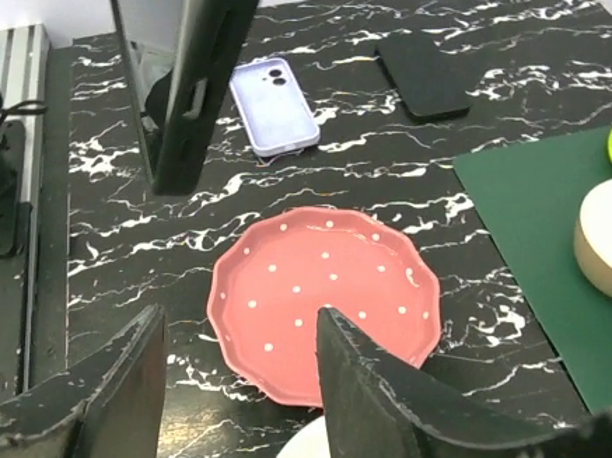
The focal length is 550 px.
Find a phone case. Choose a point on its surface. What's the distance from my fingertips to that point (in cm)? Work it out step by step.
Where the fingertips would meet: at (241, 318), depth ~ 14.9 cm
Phone case: at (265, 90), depth ~ 65.5 cm
Ahead = object depth - fingertip depth = 65.5 - 14.9 = 50.6 cm
Right of the fingertips ~ 2.3 cm
Down from the fingertips ~ -20.6 cm
Distance = sqrt(ahead**2 + right**2 + down**2) = sqrt(50.6**2 + 2.3**2 + (-20.6)**2) = 54.7 cm
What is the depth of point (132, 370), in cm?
10.1
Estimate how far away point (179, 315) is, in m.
0.492
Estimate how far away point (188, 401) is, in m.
0.445
